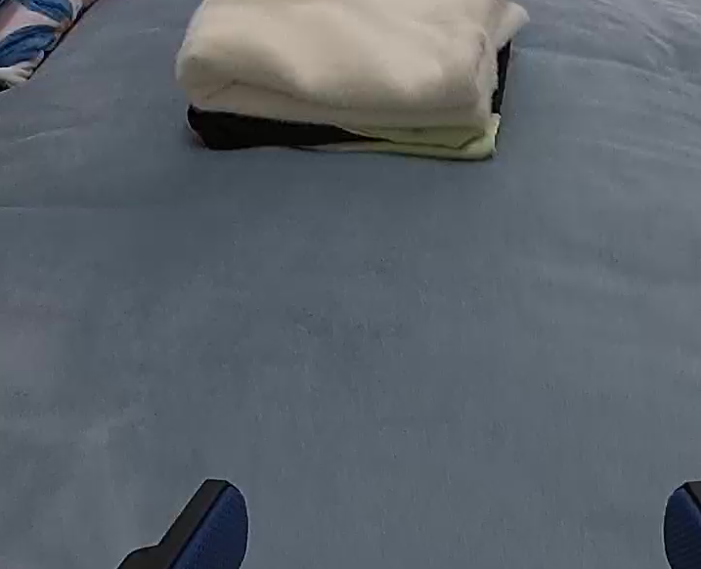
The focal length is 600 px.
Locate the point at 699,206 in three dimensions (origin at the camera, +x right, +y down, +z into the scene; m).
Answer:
(0.280, -0.068, 0.427)

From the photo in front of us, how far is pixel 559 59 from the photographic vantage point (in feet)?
1.997

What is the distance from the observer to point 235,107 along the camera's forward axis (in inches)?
19.22

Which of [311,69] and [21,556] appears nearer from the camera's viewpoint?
[21,556]

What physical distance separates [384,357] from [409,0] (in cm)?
35.4

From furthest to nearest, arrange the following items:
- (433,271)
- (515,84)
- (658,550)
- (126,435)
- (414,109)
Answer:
(515,84)
(414,109)
(433,271)
(126,435)
(658,550)

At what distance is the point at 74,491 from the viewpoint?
0.287 m

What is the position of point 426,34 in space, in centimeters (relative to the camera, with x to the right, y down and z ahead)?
(5.8, -21.1, 47.5)

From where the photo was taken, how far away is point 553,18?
681mm

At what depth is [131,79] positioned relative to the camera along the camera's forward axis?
626mm

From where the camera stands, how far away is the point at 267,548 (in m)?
0.263

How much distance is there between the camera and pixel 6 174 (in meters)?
0.517

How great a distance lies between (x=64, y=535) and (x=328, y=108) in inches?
14.25

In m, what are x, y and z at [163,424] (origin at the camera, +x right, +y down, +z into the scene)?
(-0.105, 0.075, 0.316)

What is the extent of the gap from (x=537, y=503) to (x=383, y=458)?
0.080 metres

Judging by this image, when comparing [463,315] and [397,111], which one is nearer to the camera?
[463,315]

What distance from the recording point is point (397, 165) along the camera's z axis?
18.95 inches

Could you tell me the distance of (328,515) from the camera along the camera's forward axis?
0.898ft

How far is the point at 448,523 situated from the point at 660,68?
59.1 cm

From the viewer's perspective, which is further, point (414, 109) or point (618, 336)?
point (414, 109)

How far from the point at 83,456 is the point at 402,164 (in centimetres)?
32.4

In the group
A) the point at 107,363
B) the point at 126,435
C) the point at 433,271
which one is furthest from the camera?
the point at 433,271

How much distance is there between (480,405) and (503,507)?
0.062 metres
